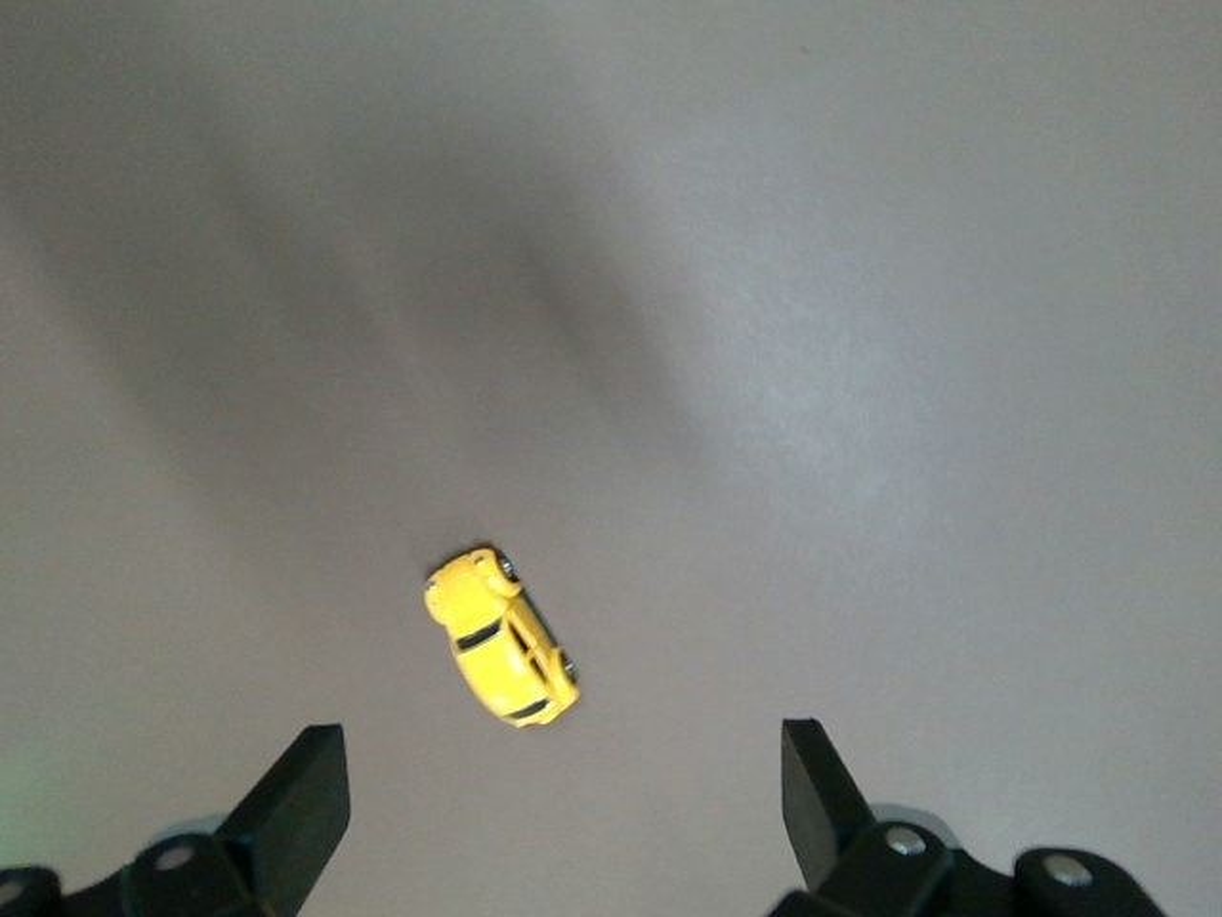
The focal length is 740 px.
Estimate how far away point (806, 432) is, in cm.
37.8
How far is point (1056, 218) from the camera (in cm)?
34.4
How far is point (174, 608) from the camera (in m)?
0.435
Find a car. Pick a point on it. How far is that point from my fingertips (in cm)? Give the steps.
Where the fingertips would meet: pixel (566, 730), depth ~ 16.4 cm
Car: pixel (516, 667), depth ~ 38.4 cm
Forward = object depth - fingertip depth = 38.4 - 16.4 = 22.0 cm
Right of the fingertips ~ -4.1 cm
Down from the fingertips ~ 4.7 cm
Distance = sqrt(forward**2 + right**2 + down**2) = sqrt(22.0**2 + (-4.1)**2 + 4.7**2) = 22.9 cm
